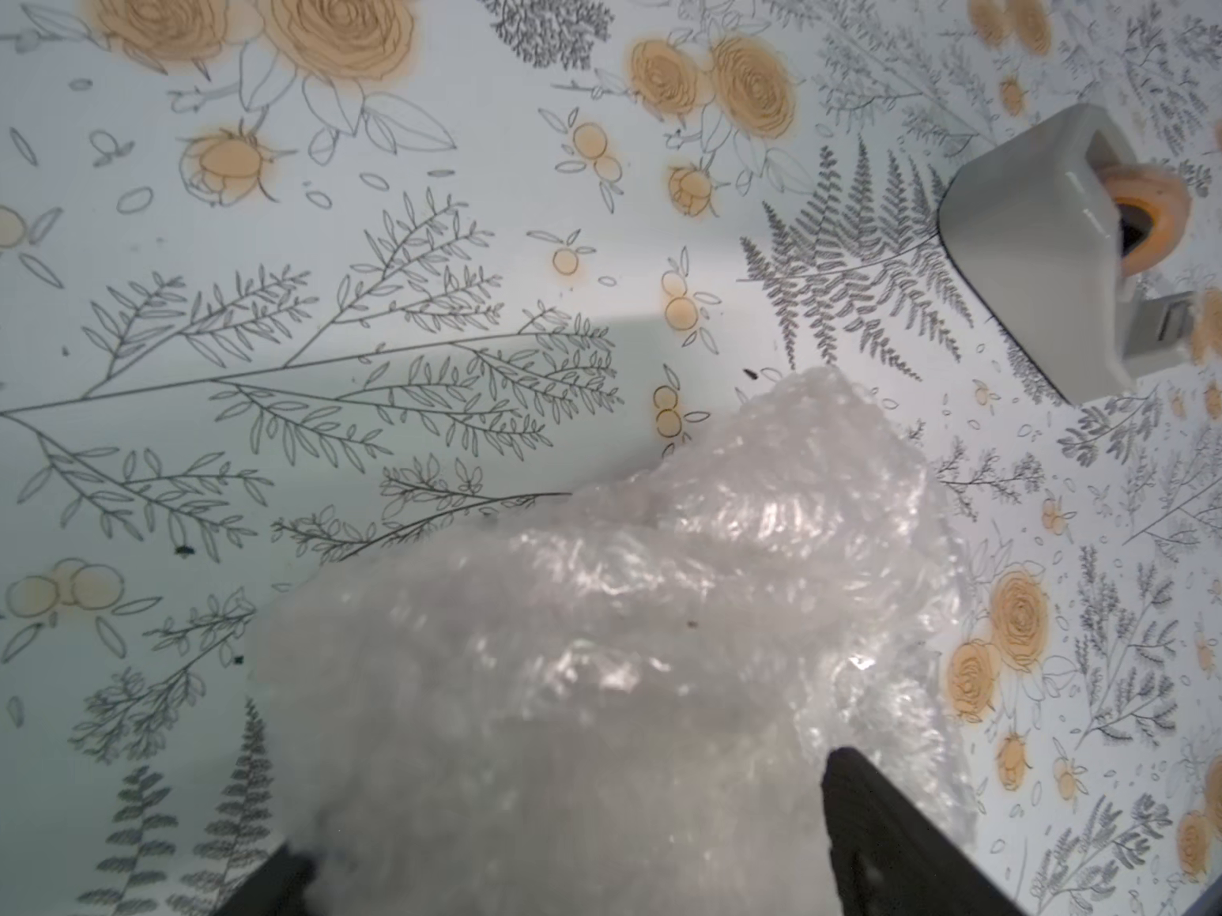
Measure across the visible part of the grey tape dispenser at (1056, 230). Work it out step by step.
Real span ≈ 11.7 cm
Opposite edges: (1007, 141), (1138, 378)
Apparent span = √((1138 - 1007)² + (378 - 141)²) = 271 px
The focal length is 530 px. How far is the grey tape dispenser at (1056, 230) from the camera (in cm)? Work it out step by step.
Distance from the camera = focal length × real span / apparent span = 530 × 11.7 / 271 = 22.9 cm
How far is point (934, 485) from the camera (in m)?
0.218
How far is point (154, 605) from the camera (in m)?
0.119
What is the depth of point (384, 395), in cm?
14.2
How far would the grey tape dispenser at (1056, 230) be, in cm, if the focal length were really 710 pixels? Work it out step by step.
Distance from the camera = focal length × real span / apparent span = 710 × 11.7 / 271 = 30.7 cm
